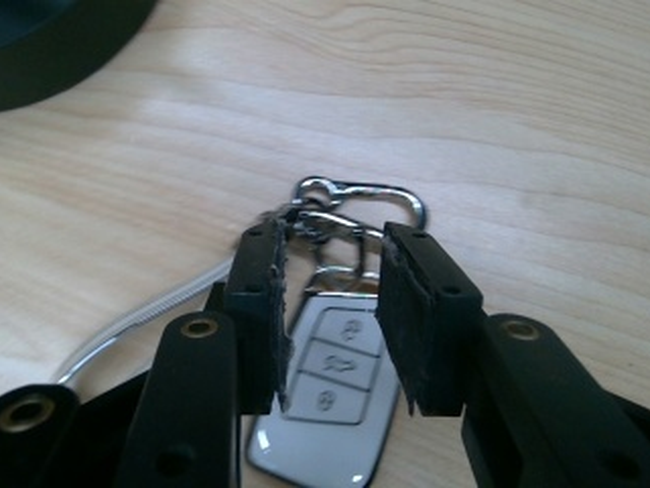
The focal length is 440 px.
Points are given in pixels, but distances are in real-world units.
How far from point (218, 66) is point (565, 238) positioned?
14.1cm

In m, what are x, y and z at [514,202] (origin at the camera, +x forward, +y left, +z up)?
(0.164, -0.068, 0.015)

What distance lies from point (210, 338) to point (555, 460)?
4.8 centimetres

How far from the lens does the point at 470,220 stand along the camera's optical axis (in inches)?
6.32

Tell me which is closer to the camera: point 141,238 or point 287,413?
point 287,413

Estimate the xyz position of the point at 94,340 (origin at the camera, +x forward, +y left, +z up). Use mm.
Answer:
(141, 77, -32)

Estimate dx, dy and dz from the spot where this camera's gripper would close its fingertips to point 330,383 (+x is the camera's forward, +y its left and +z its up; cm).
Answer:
(1.7, 0.0, -3.2)

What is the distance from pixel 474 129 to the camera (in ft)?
0.549

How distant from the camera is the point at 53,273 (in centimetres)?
14.4

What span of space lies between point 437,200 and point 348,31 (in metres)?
0.073

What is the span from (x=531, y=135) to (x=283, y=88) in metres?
0.094

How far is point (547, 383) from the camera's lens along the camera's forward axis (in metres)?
0.062

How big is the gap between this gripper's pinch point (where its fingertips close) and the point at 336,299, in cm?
2.4

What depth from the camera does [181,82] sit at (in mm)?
160

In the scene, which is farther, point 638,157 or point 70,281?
point 638,157

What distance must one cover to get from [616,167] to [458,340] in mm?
134

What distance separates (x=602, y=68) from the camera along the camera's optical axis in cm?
17.8

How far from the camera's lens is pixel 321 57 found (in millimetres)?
167

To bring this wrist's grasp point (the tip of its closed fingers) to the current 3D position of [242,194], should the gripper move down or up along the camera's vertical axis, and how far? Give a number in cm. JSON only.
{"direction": "up", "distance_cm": 2.6}

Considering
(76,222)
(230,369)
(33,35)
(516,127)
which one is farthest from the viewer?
(516,127)

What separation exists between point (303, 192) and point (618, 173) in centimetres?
11.7

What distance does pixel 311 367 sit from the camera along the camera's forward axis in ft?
0.427

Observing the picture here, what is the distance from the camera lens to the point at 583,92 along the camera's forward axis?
17.5 centimetres

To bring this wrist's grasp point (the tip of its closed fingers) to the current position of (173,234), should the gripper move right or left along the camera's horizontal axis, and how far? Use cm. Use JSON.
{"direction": "left", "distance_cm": 5.4}

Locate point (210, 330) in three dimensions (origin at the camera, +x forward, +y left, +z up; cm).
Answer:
(7.1, 1.9, -1.4)

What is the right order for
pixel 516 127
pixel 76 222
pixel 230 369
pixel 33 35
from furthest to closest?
pixel 516 127
pixel 76 222
pixel 33 35
pixel 230 369

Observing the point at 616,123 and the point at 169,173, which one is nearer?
the point at 169,173
